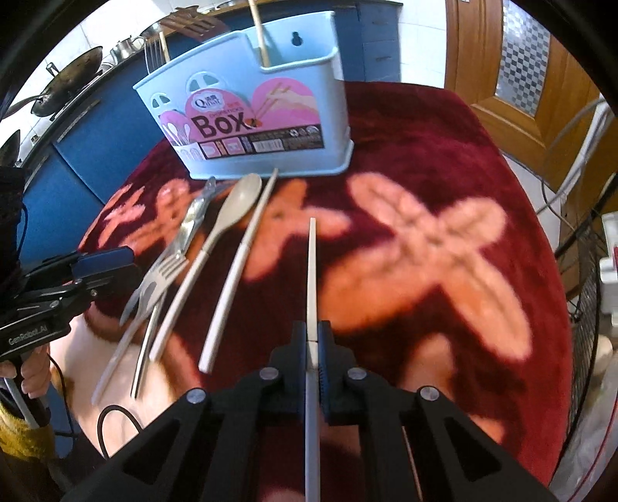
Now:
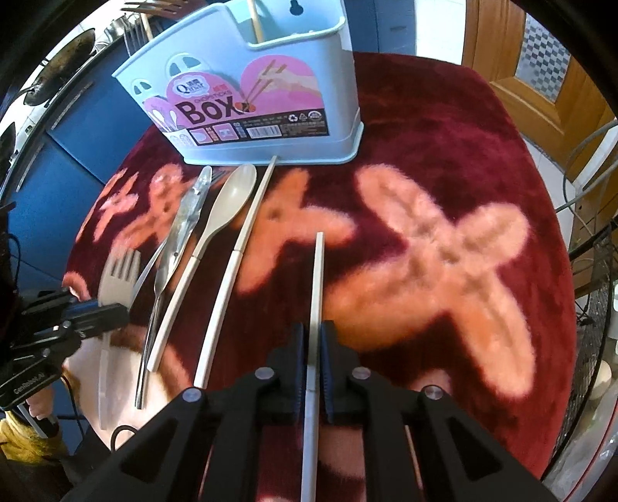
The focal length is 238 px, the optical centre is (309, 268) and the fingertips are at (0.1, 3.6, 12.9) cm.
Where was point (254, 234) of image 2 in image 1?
[259, 231]
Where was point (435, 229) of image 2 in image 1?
[420, 221]
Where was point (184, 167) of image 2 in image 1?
[190, 181]
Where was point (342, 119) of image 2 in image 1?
[336, 135]
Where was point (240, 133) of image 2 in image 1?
[247, 147]
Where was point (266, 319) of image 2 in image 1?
[271, 301]
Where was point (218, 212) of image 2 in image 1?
[226, 212]
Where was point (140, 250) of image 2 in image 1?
[147, 252]
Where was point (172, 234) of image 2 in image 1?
[180, 234]
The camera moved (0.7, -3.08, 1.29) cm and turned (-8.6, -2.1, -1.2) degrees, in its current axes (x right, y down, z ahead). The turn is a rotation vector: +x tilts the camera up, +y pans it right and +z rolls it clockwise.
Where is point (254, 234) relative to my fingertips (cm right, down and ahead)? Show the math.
Same point in image 1: (259, 231)
Lens distortion: small
Corrected for the turn = (259, 231) rotated by (8.6, 2.1, 1.2) degrees = (268, 193)
Parallax in y = 193 - 234 = -41 px
Pixels from centre = 193 - 268 = -75 px
Depth = (focal length * move down - pixels from centre * move ahead) / parallax = (238 * (-3.08) - (-75) * 1.29) / (-41) = (-733.04 - (-96.75)) / (-41) = -636.29 / (-41) = 15.5 cm
Right of the camera = (x - centre x) * depth / focal length = (254 - 309) * 15.5 / 238 = -3.6 cm
Down from the camera = (y - centre y) * depth / focal length = (234 - 268) * 15.5 / 238 = -2.2 cm
From the fingertips = (right, down, depth) - fingertips = (-3.6, -2.2, 15.5) - (0.1, 3.6, 12.9) = (-3.7, -5.8, 2.6) cm
If I closed now, would that point be between the fingertips? no
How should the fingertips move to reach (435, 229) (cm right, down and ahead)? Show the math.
Same point in image 1: (420, 221)
Lens distortion: large, but it mostly cancels out here
Corrected for the turn = (420, 221) rotated by (8.6, 2.1, 1.2) degrees = (437, 184)
Parallax in y = 184 - 229 = -45 px
Pixels from centre = 184 - 268 = -84 px
Depth = (focal length * move down - pixels from centre * move ahead) / parallax = (238 * (-3.08) - (-84) * 1.29) / (-45) = (-733.04 - (-108.36)) / (-45) = -624.68 / (-45) = 13.9 cm
Right of the camera: about 8.3 cm
Down from the camera: about -2.5 cm
From the fingertips = (right, down, depth) - fingertips = (8.3, -2.5, 13.9) - (0.1, 3.6, 12.9) = (8.2, -6.1, 1.0) cm
If I closed now, would that point be between the fingertips? no
